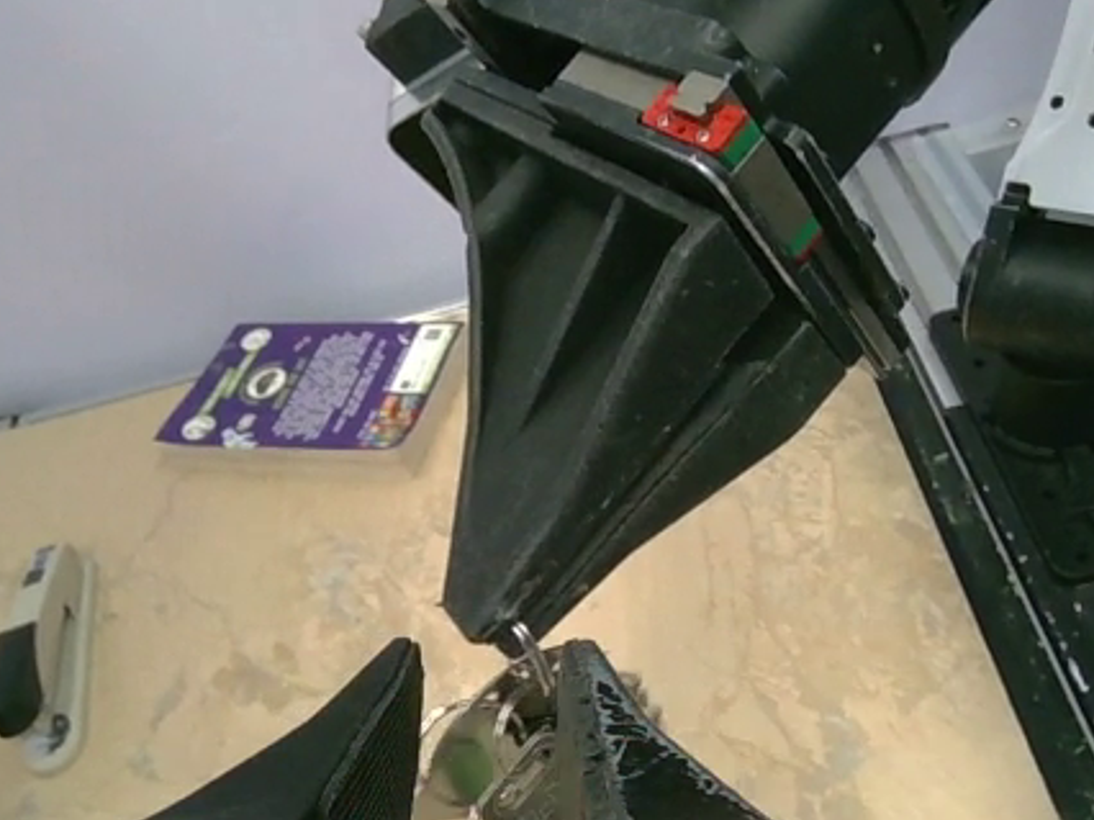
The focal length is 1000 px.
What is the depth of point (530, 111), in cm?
19.3
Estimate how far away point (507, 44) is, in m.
0.20
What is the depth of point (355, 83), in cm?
66.8
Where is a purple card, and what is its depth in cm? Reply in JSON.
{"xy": [286, 386], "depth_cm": 70.5}
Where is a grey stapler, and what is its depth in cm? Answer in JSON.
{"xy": [34, 682], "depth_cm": 55.6}
